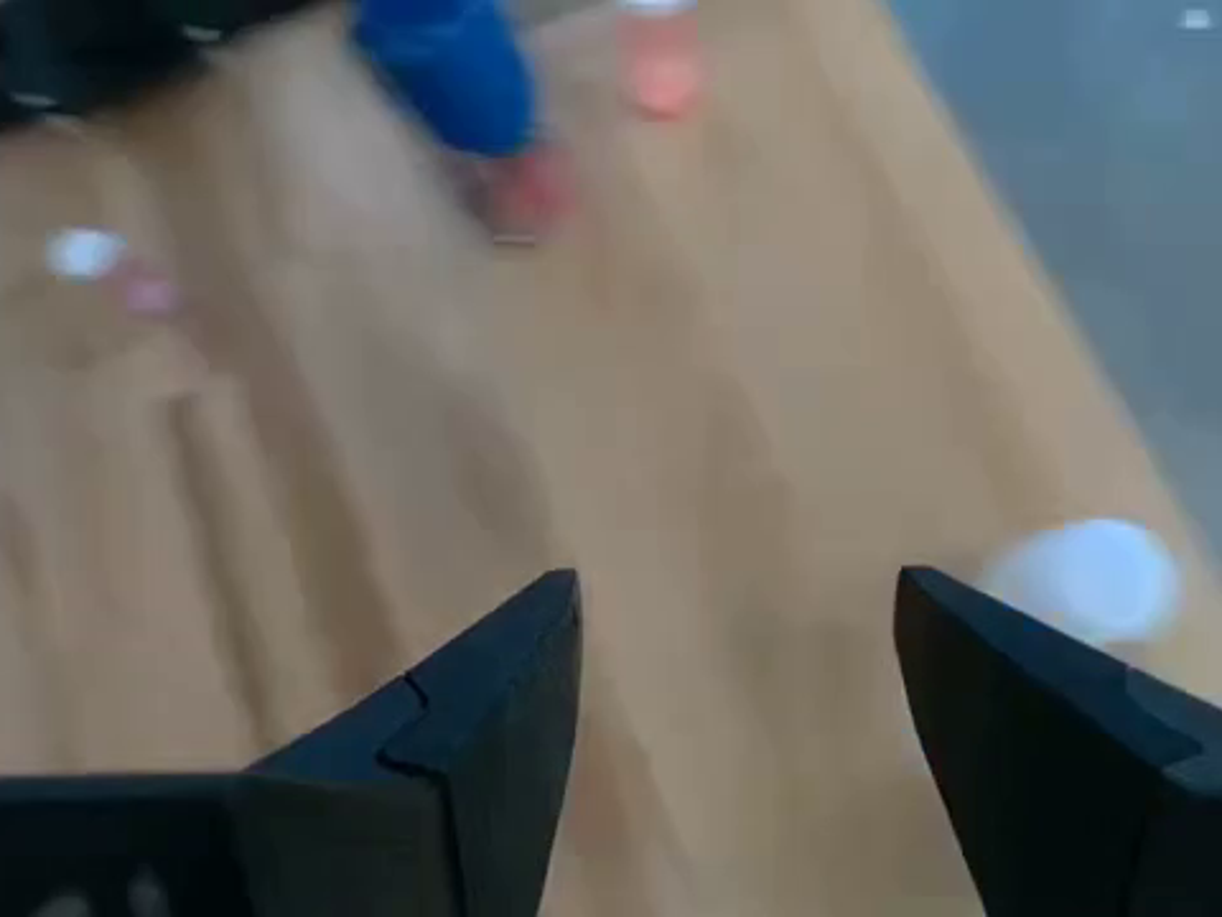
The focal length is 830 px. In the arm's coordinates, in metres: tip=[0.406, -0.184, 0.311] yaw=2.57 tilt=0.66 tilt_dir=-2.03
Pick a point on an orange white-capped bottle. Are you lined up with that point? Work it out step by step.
Orange white-capped bottle: at (653, 92)
Going straight down, the gripper lands at: (748, 667)
Gap right in the picture ≈ -0.031 m
Gap up in the picture ≈ 0.211 m
Picture right, in the arm's axes = (cos(yaw), sin(yaw)) = (cos(2.57), sin(2.57)) = (-0.841, 0.541)
Picture up, in the arm's axes = (-sin(yaw), cos(yaw)) = (-0.541, -0.841)
Move = gap right × picture right + gap up × picture up = -0.031 × (-0.841, 0.541) + 0.211 × (-0.541, -0.841) = (-0.088, -0.194) m
Target = tip + move = (0.406, -0.184) + (-0.088, -0.194) = (0.318, -0.378) m
Length of the move = √((-0.088)² + (-0.194)²) = 0.213 m
Lined up (within 0.02 m)? 0.213 ≥ 0.02, so no
